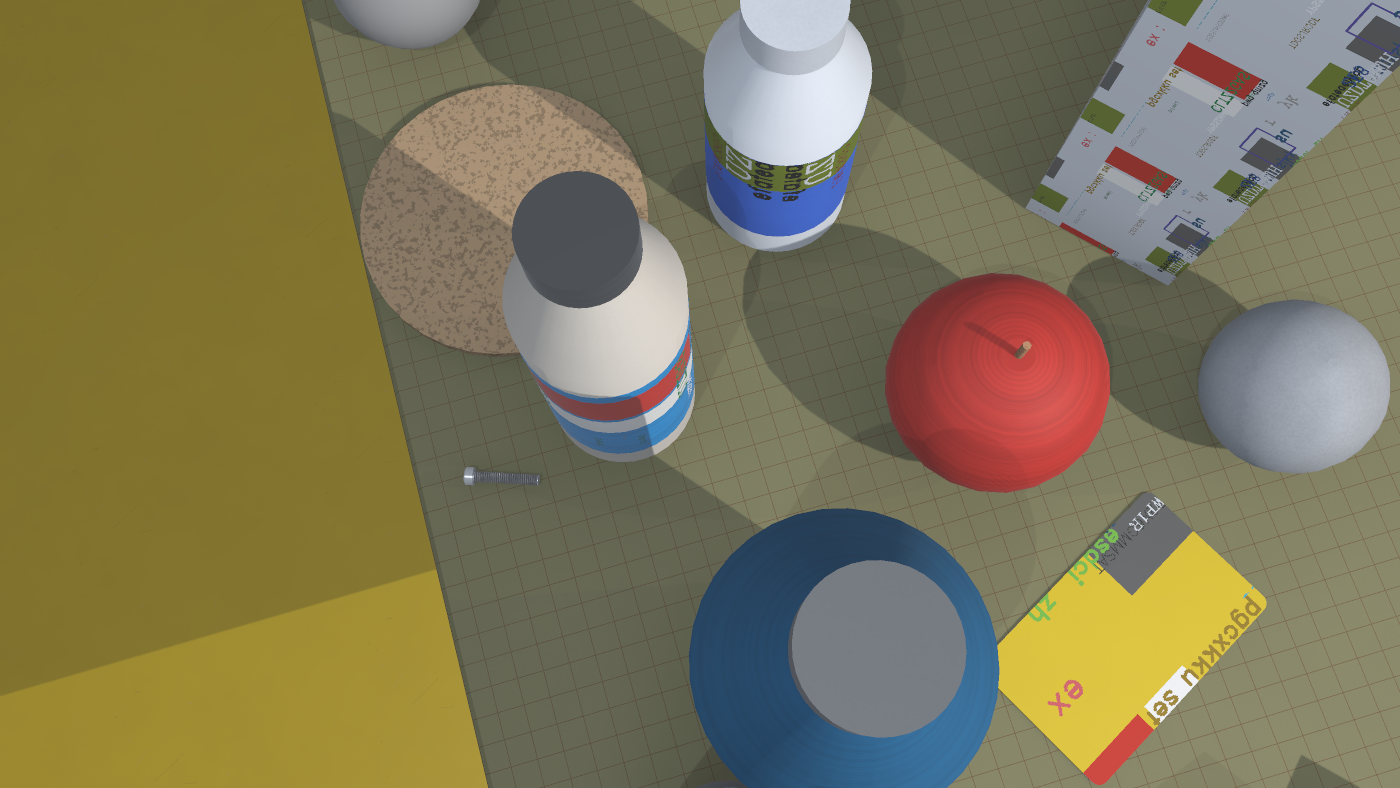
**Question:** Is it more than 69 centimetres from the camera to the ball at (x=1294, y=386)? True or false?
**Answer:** false

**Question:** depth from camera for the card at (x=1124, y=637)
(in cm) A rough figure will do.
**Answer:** about 42 centimetres

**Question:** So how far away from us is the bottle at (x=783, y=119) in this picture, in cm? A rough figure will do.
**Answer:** about 36 centimetres

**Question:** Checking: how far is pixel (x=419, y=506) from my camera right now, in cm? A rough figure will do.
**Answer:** about 110 centimetres

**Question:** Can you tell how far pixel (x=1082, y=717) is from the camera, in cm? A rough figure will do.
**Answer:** about 41 centimetres

